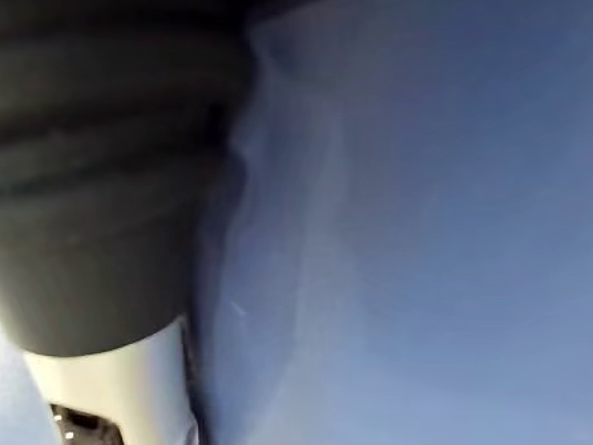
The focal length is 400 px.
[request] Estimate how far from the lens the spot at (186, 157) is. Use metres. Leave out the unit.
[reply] 0.069
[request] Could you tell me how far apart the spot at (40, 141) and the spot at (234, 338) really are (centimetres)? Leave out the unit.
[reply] 6.3
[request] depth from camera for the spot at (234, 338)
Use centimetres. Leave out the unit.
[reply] 9.8
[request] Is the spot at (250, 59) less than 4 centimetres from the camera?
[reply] No
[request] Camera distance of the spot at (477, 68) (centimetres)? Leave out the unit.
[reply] 7.6
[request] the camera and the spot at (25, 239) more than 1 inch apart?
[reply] Yes
